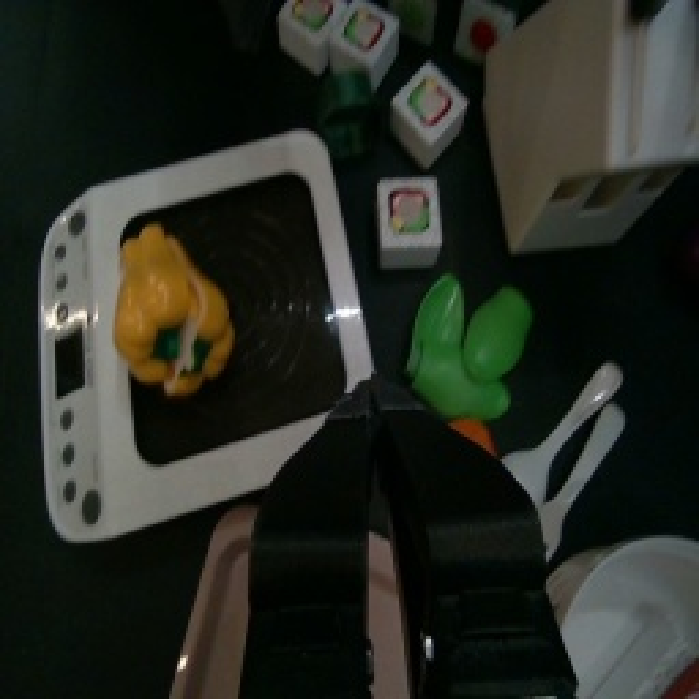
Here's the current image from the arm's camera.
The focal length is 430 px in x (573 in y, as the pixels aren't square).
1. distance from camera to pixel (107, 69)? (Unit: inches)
11.9
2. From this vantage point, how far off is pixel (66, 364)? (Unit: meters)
0.231
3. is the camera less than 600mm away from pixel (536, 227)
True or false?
True.
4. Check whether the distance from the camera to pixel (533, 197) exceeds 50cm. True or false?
False.
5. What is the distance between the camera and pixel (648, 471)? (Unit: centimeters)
24.3
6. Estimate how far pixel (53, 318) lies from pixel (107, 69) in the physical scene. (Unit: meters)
0.150
